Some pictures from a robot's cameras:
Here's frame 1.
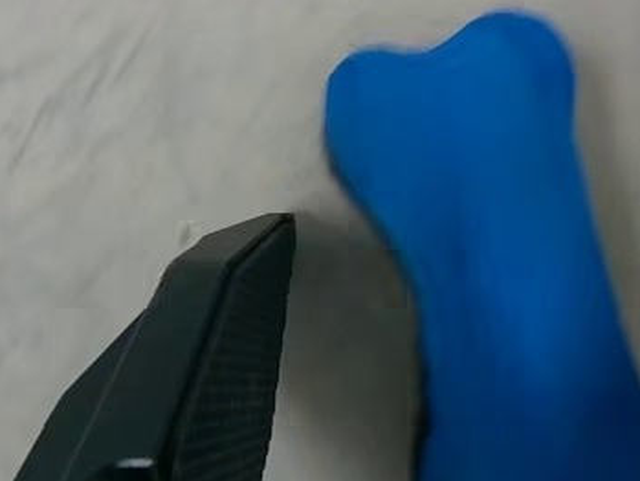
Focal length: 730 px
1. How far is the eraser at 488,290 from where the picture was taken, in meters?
0.096m.
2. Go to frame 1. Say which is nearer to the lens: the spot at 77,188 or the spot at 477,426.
The spot at 477,426.
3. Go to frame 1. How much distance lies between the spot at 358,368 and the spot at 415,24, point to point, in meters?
0.056m.
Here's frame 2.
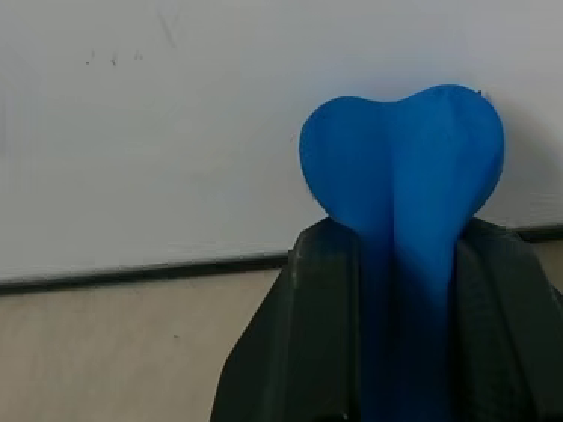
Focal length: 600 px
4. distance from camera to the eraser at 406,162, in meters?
0.090m.
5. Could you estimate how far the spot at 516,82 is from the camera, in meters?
0.102m.
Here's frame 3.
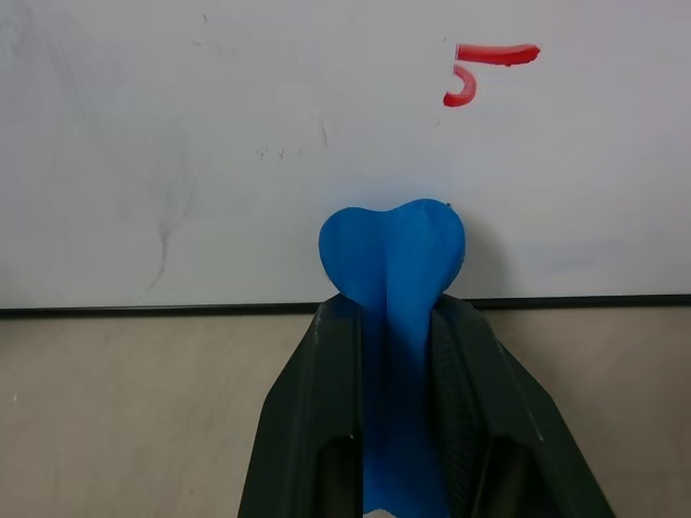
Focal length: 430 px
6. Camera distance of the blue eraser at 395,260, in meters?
0.092m.
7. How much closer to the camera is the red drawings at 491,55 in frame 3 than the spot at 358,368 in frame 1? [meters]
0.020m.
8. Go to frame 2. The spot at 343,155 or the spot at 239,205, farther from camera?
The spot at 239,205.
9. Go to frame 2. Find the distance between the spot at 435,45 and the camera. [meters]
0.099m.
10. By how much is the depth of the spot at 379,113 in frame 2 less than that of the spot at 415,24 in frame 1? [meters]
0.022m.
